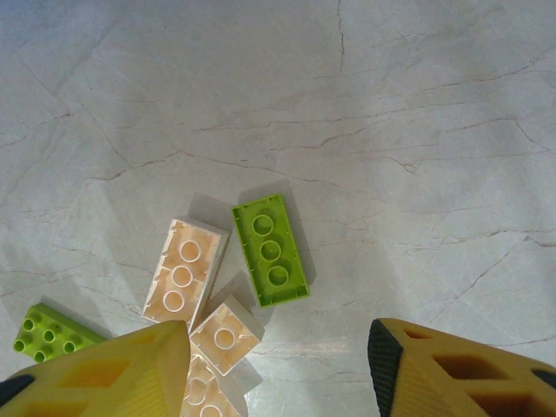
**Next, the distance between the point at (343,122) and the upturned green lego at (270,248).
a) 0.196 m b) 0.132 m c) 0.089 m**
c

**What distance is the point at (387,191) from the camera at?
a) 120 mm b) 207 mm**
b

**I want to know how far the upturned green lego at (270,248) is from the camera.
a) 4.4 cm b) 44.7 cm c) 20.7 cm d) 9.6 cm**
c

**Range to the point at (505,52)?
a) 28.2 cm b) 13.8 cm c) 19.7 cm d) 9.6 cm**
c

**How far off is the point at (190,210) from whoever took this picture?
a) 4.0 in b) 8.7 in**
b

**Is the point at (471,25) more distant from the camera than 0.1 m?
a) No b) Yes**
b

